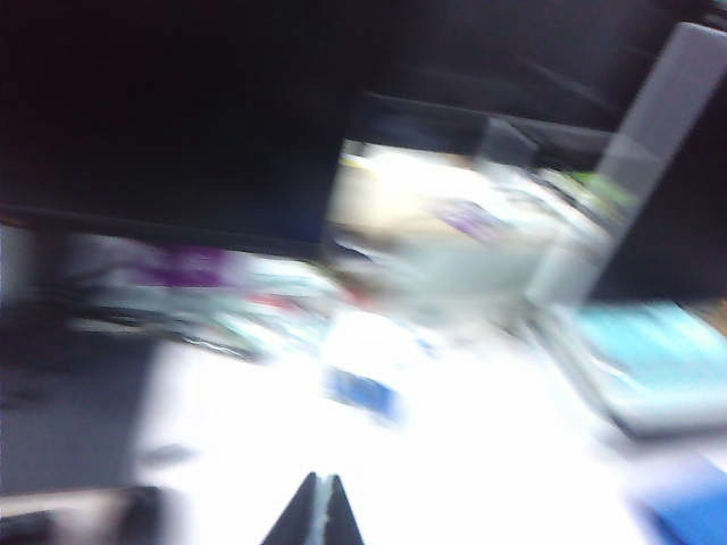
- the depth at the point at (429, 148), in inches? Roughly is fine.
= 33
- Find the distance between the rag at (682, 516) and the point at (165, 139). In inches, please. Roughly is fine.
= 28
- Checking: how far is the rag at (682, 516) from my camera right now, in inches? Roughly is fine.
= 25
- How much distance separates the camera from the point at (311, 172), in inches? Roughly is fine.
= 16
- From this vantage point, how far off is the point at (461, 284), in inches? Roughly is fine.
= 32
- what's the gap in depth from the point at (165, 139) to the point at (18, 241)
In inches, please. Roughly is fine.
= 5
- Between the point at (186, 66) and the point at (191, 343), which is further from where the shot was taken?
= point at (191, 343)
